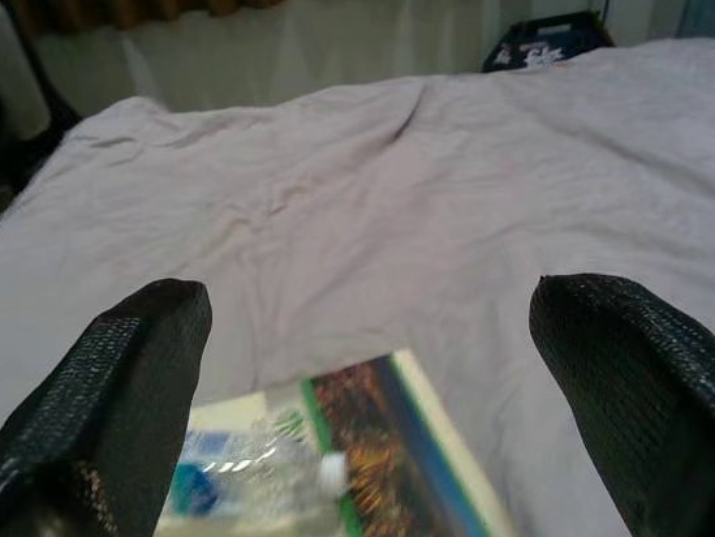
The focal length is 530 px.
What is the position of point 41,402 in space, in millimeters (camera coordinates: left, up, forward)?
(38, -16, 61)

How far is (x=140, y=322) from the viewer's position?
75 mm

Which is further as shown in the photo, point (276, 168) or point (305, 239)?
point (276, 168)

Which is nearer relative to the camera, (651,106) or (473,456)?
(473,456)

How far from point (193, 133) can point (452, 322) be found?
63.1 centimetres

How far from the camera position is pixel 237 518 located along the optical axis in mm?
364

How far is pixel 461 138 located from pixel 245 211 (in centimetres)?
37.2

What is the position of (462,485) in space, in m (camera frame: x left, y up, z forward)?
(-0.074, -0.154, 0.377)

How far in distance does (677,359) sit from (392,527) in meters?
0.334

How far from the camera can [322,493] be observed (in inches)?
14.65

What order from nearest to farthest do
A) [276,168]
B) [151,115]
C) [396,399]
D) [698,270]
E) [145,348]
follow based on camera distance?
[145,348], [396,399], [698,270], [276,168], [151,115]

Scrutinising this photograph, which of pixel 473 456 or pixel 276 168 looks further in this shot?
pixel 276 168

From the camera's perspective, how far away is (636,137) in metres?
0.783

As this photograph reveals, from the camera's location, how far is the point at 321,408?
0.441 m

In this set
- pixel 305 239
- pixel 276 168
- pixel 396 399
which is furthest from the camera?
pixel 276 168

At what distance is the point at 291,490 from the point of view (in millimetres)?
377

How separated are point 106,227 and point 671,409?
2.491 feet

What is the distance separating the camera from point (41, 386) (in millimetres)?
63

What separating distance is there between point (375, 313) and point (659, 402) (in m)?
0.462

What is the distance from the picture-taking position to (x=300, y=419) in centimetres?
43.4

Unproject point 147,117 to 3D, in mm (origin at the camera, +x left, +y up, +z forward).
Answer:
(396, 283, 957)

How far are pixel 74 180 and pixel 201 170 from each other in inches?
8.63

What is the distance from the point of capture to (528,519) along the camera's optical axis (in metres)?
0.355
